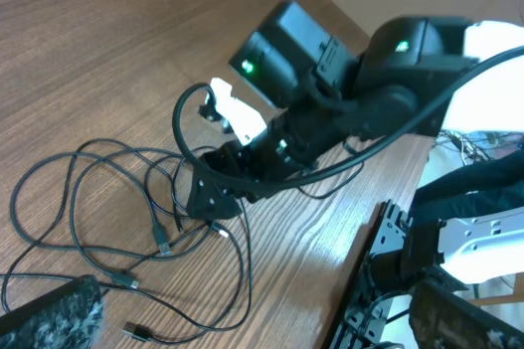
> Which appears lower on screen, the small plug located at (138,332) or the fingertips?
The small plug located at (138,332).
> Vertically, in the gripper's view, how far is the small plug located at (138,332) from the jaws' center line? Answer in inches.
9.5in down.
